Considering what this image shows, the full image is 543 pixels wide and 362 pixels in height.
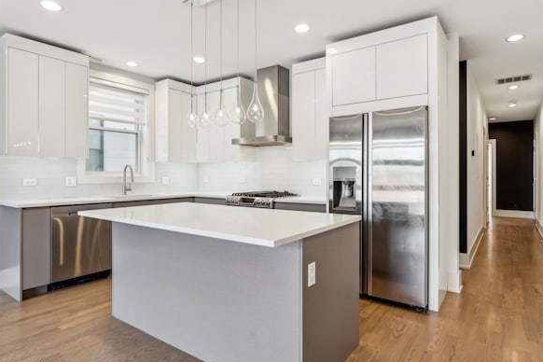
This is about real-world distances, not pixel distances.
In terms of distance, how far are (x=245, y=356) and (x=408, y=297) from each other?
1.65 meters

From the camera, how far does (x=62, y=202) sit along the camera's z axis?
3.51 metres

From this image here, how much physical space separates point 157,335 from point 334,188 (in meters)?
2.02

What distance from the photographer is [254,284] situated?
2.00 m

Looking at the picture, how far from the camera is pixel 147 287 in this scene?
104 inches

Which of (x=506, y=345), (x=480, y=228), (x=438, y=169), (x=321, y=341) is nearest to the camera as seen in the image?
(x=321, y=341)

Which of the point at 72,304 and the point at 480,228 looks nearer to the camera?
the point at 72,304

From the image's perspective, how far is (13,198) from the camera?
3683mm

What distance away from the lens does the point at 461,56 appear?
13.1 ft

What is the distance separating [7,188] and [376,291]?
12.8 ft

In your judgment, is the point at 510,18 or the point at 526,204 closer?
the point at 510,18

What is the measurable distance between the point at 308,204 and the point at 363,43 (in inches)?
68.8

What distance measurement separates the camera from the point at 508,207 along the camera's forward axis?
9015mm

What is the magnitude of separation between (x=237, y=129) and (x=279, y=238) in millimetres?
3502

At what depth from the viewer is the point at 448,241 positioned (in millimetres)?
3491

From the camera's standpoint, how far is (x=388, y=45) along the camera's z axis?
10.2 ft

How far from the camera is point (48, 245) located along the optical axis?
3455 mm

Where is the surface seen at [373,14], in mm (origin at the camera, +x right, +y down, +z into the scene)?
(904, -1472, 2977)

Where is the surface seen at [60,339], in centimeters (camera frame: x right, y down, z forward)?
(-153, 115, 252)

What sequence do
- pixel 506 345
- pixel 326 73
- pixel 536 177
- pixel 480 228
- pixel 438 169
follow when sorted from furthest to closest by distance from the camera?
pixel 536 177 → pixel 480 228 → pixel 326 73 → pixel 438 169 → pixel 506 345

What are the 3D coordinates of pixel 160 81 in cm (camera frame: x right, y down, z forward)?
(-163, -146, 503)

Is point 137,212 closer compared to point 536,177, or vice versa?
point 137,212

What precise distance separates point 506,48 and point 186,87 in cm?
417
